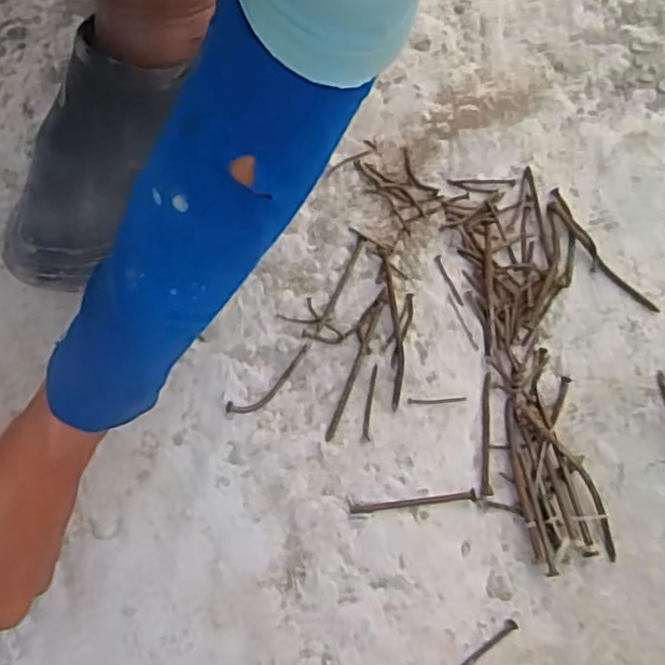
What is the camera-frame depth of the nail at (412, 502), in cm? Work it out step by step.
Edge pixels: (348, 510), (477, 494)
True size across the view ≈ 7.7 cm
Apparent size = √((477 - 348)² + (510 - 494)²) = 130 px
Focal length ≈ 710 px
Depth = focal length · true size / apparent size = 710 · 7.7 / 130 = 42.1 cm
